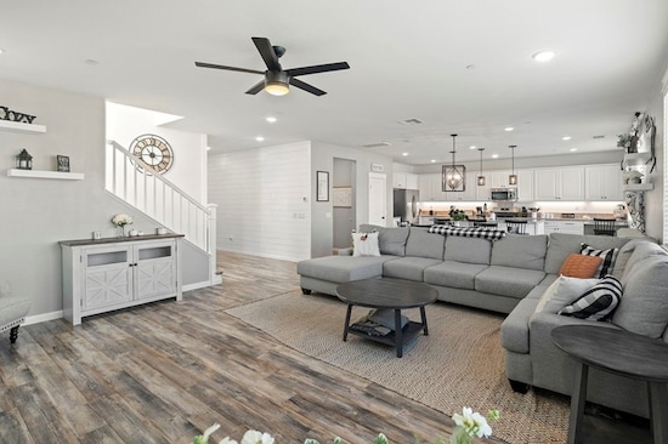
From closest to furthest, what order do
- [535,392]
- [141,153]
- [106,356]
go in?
[535,392] → [106,356] → [141,153]

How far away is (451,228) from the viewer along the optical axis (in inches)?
211

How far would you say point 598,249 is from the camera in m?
3.86

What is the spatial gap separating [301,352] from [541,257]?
325 centimetres

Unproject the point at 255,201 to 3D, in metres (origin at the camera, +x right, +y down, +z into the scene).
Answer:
(-1.92, -0.51, 8.80)

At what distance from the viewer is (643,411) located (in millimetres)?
2022

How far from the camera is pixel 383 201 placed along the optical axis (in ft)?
31.7

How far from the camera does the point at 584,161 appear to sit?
913 cm

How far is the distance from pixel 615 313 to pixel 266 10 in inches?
123

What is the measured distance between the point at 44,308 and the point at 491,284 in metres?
5.20

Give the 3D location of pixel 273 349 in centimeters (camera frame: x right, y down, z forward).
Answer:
(-54, 117, 330)

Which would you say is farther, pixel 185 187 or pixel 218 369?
pixel 185 187

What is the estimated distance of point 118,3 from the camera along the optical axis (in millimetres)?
2390

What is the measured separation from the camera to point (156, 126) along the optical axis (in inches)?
249

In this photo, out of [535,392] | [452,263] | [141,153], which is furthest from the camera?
[141,153]

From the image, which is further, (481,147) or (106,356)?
(481,147)

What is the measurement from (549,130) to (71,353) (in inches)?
301

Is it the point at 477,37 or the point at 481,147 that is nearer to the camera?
the point at 477,37

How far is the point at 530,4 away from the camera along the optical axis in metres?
2.27

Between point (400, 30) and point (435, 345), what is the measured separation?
2.79 metres

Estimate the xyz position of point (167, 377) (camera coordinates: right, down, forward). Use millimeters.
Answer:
(-1288, 1205, 2836)

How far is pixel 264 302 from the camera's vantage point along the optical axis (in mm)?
4789

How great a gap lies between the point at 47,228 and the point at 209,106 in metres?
2.42
